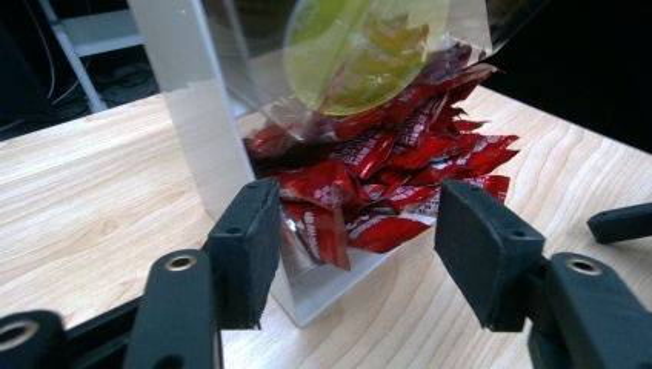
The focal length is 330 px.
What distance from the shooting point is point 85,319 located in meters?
0.198

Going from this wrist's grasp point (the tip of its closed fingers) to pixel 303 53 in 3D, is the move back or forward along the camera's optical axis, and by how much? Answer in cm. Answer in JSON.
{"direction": "back", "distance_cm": 2.4}

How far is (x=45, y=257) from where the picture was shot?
228 millimetres

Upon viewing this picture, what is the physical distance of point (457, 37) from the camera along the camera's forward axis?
117 mm

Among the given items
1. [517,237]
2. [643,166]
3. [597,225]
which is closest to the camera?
[517,237]

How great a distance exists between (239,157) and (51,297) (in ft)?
0.567

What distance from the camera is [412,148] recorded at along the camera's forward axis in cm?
13.8

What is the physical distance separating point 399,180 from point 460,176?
0.031 meters

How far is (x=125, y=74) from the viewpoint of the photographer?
1.756m

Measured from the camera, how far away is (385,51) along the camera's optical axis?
97 mm

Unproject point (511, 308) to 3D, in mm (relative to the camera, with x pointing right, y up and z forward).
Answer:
(41, -27, 73)

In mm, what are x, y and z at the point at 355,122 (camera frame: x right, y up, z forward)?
(10, 22, 118)

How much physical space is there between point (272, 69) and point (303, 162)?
0.174 ft

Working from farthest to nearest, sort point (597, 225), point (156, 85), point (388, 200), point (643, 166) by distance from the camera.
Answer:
point (156, 85), point (643, 166), point (597, 225), point (388, 200)

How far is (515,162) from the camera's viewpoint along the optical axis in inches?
12.17

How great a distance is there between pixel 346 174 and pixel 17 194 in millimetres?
296

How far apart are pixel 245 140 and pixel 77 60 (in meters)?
1.633

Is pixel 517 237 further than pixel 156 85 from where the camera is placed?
No

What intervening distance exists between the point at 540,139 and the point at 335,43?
13.00 inches

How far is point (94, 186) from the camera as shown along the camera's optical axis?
278mm

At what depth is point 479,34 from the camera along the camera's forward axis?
0.413 feet

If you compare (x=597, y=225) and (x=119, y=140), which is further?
(x=119, y=140)

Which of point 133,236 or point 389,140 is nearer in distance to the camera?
point 389,140

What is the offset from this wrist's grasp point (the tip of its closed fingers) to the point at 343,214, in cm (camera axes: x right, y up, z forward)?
(-0.3, -0.4, 1.9)

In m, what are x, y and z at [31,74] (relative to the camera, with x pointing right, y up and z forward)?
(-1.041, 0.390, 1.170)

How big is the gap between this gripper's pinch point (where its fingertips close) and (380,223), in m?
0.024

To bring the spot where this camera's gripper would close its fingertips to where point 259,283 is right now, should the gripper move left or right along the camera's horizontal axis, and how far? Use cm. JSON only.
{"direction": "left", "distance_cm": 2.5}
